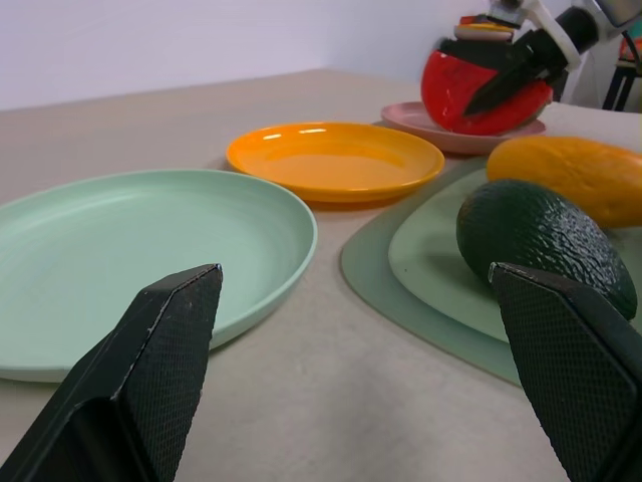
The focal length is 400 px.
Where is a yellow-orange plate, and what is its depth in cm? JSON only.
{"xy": [335, 158], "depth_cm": 37.3}
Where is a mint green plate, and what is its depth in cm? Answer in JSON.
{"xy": [129, 250], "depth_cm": 22.1}
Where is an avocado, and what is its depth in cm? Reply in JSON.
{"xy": [542, 246], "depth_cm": 16.0}
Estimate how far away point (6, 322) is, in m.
0.169
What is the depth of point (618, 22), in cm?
32.1
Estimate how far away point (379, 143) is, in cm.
38.0
